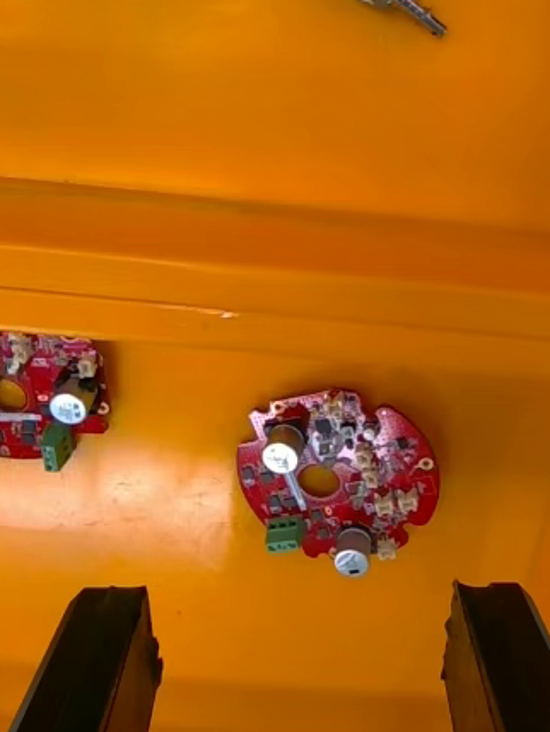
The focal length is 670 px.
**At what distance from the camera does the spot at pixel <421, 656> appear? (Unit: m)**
0.368 m or so.

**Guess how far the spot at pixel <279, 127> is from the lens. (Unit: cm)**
It's 25.0 cm away.

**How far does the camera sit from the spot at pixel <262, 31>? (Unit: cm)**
Its depth is about 23.4 cm.

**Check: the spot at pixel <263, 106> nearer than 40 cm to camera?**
Yes.

